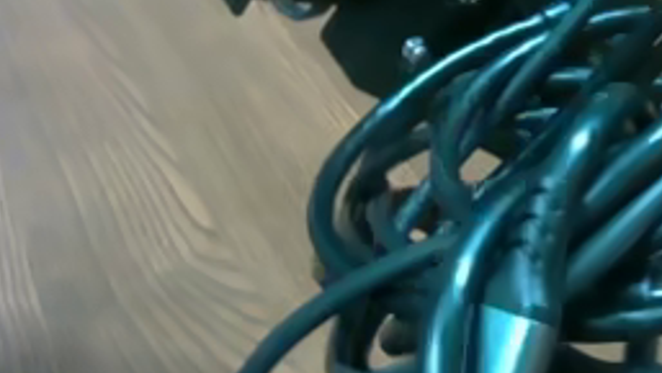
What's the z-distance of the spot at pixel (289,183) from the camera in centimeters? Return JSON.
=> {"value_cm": 68.4}
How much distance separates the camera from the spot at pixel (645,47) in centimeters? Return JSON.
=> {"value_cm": 15.2}
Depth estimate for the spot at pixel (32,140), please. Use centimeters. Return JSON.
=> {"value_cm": 73.4}
